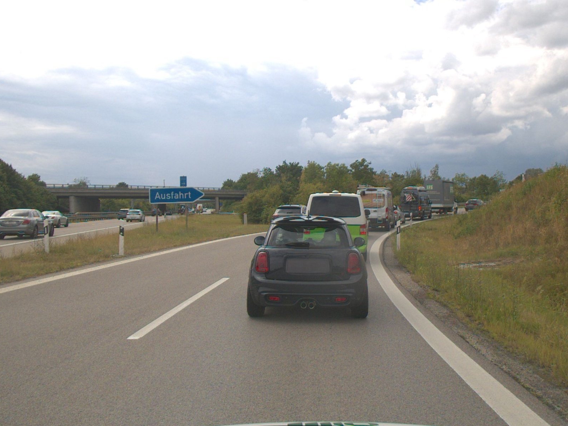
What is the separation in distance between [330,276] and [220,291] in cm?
348

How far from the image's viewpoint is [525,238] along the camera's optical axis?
17983 millimetres

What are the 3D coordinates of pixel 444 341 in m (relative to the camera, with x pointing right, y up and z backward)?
(1.90, -1.45, -6.73)

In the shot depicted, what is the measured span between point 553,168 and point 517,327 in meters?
20.9

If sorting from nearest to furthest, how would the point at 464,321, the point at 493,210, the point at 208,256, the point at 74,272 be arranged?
1. the point at 464,321
2. the point at 74,272
3. the point at 208,256
4. the point at 493,210

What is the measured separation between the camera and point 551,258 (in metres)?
14.2

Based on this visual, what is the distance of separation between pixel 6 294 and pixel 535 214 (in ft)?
53.2

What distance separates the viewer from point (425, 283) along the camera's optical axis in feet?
40.1

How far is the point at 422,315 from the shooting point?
27.4ft

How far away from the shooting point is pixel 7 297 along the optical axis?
9.83 metres

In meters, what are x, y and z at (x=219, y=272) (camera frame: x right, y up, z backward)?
(-1.54, -1.36, -13.76)

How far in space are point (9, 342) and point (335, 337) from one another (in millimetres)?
3827

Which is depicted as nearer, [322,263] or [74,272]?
[322,263]

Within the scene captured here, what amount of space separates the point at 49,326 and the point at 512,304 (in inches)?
273

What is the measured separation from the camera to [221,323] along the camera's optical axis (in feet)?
25.4

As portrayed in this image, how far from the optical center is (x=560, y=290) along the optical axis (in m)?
11.5

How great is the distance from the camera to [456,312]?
8.89 m

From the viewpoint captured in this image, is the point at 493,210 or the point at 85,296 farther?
the point at 493,210

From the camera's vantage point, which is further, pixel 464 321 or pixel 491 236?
pixel 491 236

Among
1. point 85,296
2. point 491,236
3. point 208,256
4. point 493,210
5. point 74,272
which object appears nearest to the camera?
point 85,296

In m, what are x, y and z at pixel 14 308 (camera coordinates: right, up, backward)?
(-4.10, -1.39, -8.89)

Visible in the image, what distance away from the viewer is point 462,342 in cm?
663

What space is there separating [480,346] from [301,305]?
2989 mm
